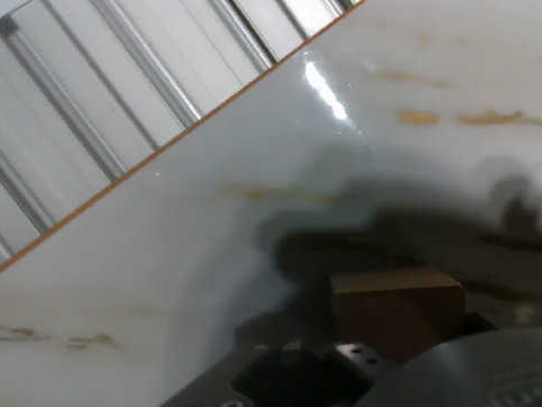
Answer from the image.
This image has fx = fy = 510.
[request] distance camera the surface at (160, 62)
(1) 25.1cm
(2) 15.4cm
(3) 5.8cm
(4) 9.5cm
[reply] (1) 25.1cm
[request] distance camera the surface at (20, 165)
(1) 14.3cm
(2) 26.1cm
[reply] (2) 26.1cm
[request] distance camera the surface at (279, 209)
(1) 36.9cm
(2) 25.2cm
(3) 78.6cm
(4) 53.8cm
[reply] (2) 25.2cm
[request] distance camera the surface at (199, 308)
(1) 12.6cm
(2) 26.1cm
(3) 18.1cm
[reply] (2) 26.1cm
